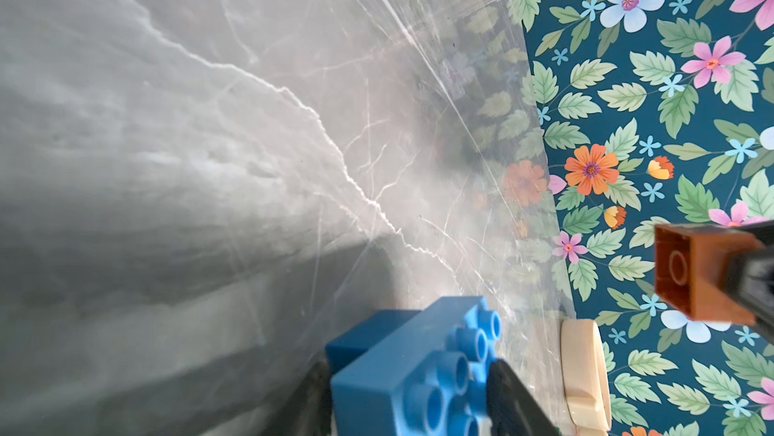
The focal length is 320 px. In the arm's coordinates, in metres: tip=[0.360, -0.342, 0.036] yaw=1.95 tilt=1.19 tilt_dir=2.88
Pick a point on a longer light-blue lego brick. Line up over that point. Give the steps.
Longer light-blue lego brick: at (406, 392)
Where the gripper would land: (413, 376)
Error right in the image ≈ -0.027 m
Error up in the image ≈ 0.001 m
Image right, in the arm's axes = (cos(yaw), sin(yaw)) = (cos(1.95), sin(1.95)) = (-0.370, 0.929)
Image up, in the arm's axes = (-sin(yaw), cos(yaw)) = (-0.929, -0.370)
Move = error right · image right + error up · image up = -0.027 · (-0.370, 0.929) + 0.001 · (-0.929, -0.370) = (0.009, -0.025) m
New position = tip + move = (0.360, -0.342) + (0.009, -0.025) = (0.369, -0.367) m
Distance to move = √(0.009² + (-0.025)²) = 0.027 m
Lined up already (within 0.02 m)? 0.027 ≥ 0.02, so no
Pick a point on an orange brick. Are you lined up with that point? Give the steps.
Orange brick: at (696, 274)
Where the gripper would land: (413, 376)
Error right in the image ≈ 0.076 m
Error up in the image ≈ 0.030 m
Image right, in the arm's axes = (cos(yaw), sin(yaw)) = (cos(1.95), sin(1.95)) = (-0.370, 0.929)
Image up, in the arm's axes = (-sin(yaw), cos(yaw)) = (-0.929, -0.370)
Move = error right · image right + error up · image up = 0.076 · (-0.370, 0.929) + 0.030 · (-0.929, -0.370) = (-0.056, 0.060) m
New position = tip + move = (0.360, -0.342) + (-0.056, 0.060) = (0.304, -0.282) m
Distance to move = √((-0.056)² + 0.060²) = 0.082 m
Lined up (within 0.02 m)? 0.082 ≥ 0.02, so no
